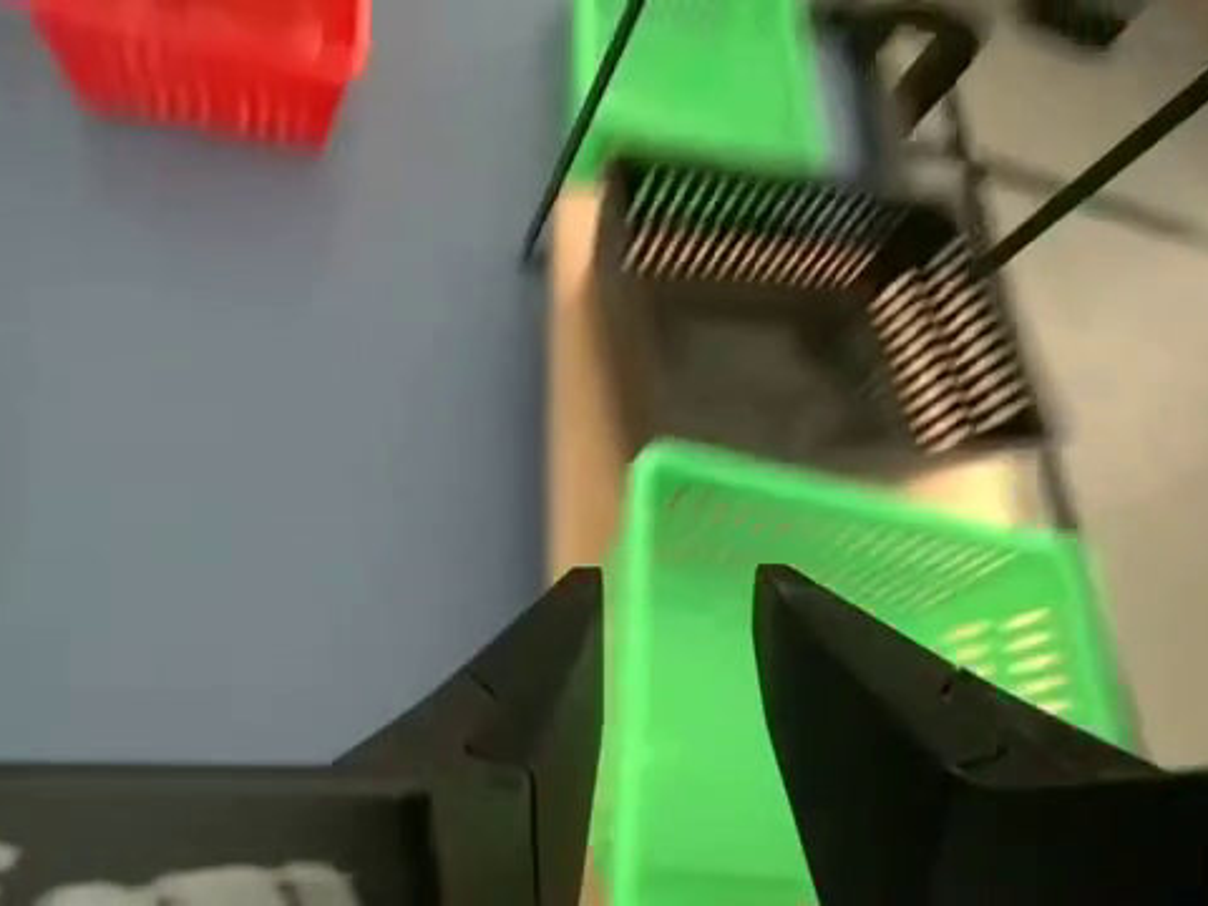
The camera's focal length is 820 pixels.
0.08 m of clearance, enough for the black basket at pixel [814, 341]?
no
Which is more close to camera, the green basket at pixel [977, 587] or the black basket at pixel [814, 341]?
the green basket
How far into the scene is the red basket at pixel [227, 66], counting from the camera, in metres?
about 0.294 m
